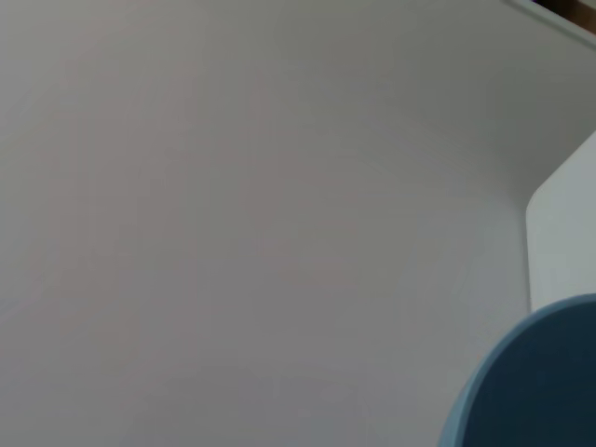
Find the depth of pixel (467, 71).
Answer:
About 884 mm.
What's the 3D distance pixel (102, 261) to pixel (467, 71)?
Answer:
About 658 mm.
Say how far pixel (212, 249) is from pixel (470, 253).
Answer:
About 290 mm.
What's the camera depth reading for pixel (470, 253)?
Answer:
About 620 mm.
